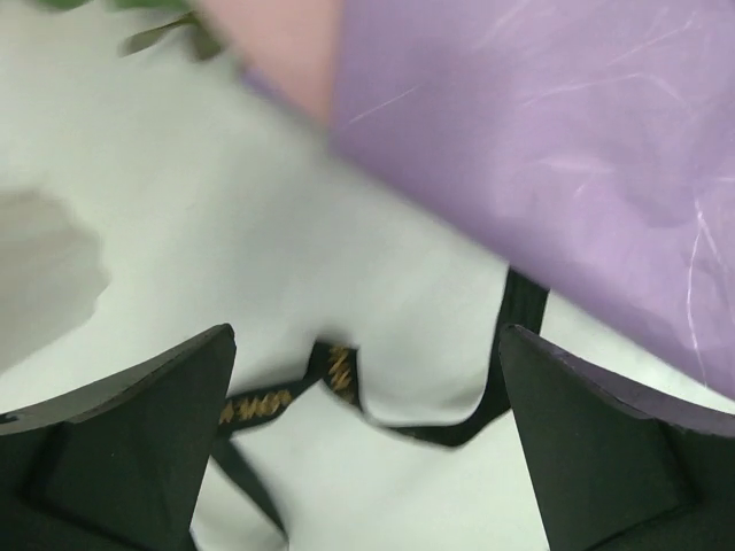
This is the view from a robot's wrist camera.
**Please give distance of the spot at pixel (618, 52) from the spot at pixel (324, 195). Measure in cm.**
14.4 centimeters

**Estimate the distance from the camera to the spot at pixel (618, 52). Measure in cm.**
18.9 centimeters

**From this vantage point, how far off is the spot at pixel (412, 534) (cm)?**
30.3 centimeters

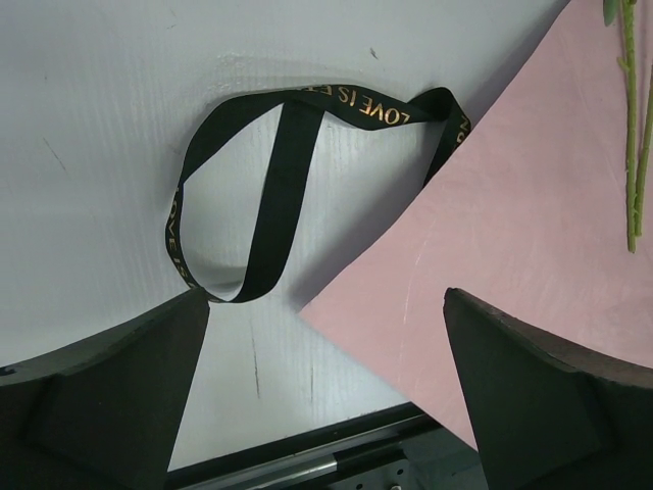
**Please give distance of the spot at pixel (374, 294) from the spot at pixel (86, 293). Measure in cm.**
17.4 centimeters

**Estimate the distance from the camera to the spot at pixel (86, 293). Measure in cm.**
21.1 centimeters

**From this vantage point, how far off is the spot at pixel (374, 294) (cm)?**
26.5 centimeters

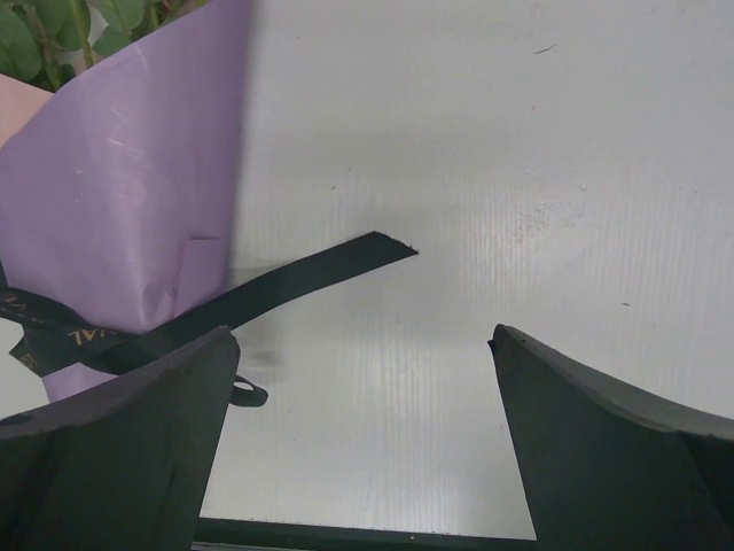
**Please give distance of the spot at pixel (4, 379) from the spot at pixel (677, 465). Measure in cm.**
45.3 centimeters

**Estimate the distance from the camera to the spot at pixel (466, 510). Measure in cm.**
33.3 centimeters

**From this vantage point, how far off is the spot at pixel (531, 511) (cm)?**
11.5 centimeters

